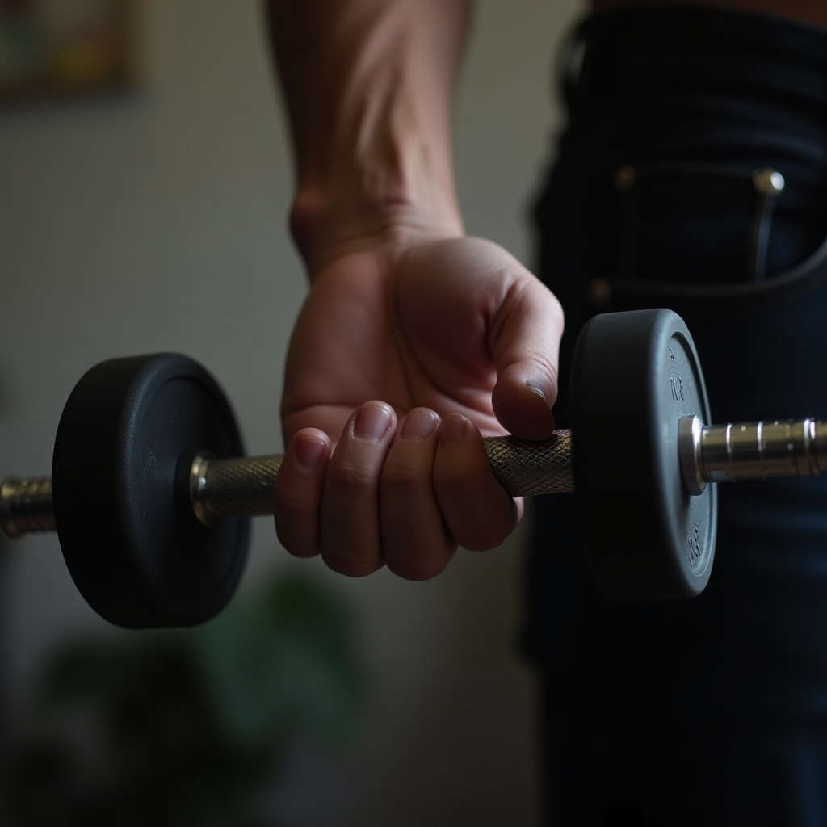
Straight-line distance, the black weight plate near [639, 455] to point [774, 289]: 22 cm.
The black weight plate near [639, 455] has a depth from the camera of 57 cm.
From the lens, point [526, 294] is about 71 cm away.
The depth at point [774, 289] is 75 cm.
Measured from the camera, point [314, 476] is 66 cm away.
Looking through the camera, point [471, 443] is about 64 cm away.
